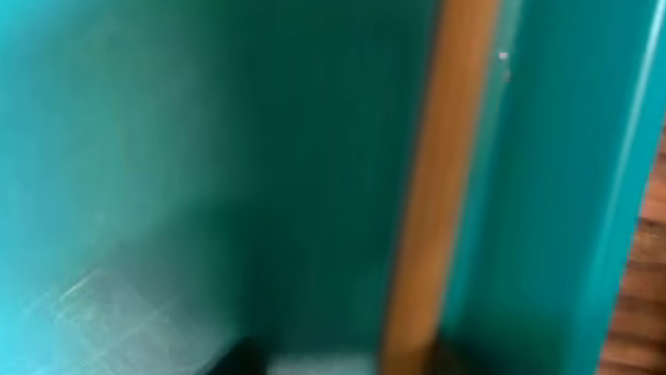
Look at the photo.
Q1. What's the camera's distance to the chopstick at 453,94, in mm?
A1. 85 mm

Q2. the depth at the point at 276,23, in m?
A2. 0.083 m

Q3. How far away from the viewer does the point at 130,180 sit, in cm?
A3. 9.0 cm

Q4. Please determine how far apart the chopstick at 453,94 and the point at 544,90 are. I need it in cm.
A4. 1.3 cm

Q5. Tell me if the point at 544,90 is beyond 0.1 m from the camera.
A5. No

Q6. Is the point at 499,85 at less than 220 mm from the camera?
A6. Yes

